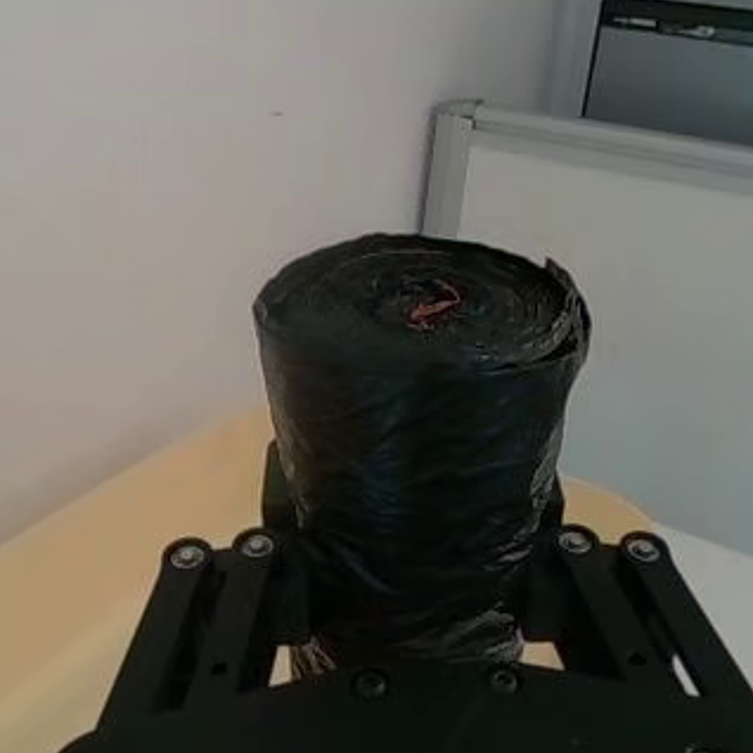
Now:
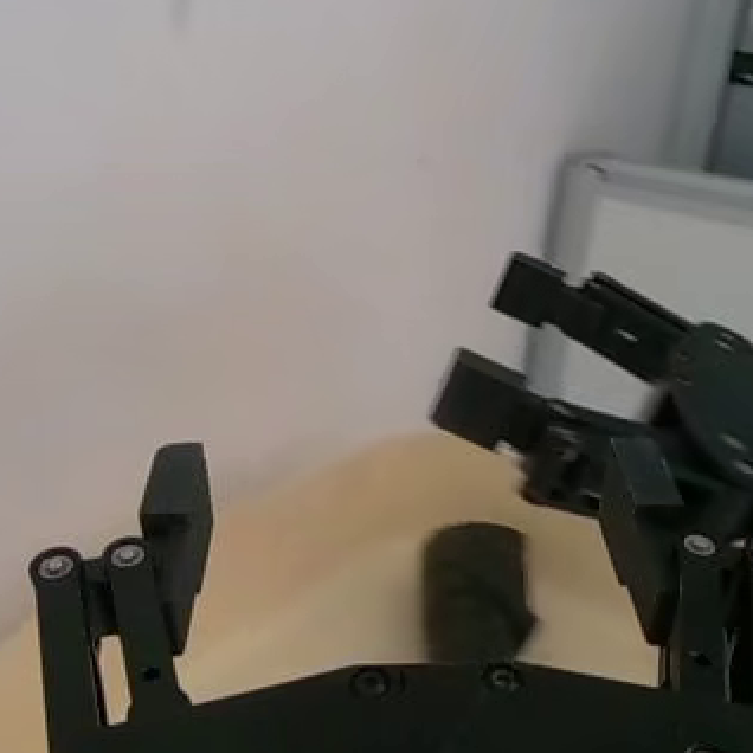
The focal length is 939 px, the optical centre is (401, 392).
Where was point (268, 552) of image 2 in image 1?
[131, 535]
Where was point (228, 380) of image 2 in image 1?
[79, 355]
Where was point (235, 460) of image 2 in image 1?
[94, 438]
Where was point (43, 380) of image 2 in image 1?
out of view
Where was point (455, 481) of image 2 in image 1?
hidden
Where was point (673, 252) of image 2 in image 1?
[548, 201]
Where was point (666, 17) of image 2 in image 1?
out of view
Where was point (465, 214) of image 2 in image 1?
[332, 168]
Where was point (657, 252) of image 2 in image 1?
[532, 201]
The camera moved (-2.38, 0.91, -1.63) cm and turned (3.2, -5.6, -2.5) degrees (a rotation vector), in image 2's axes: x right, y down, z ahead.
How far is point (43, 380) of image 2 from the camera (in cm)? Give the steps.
Same point in image 1: out of view, so can't triangulate
Estimated depth ≈ 41.3 cm
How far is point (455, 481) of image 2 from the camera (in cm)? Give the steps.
Same point in image 1: hidden, so can't triangulate
Estimated depth ≈ 58.7 cm
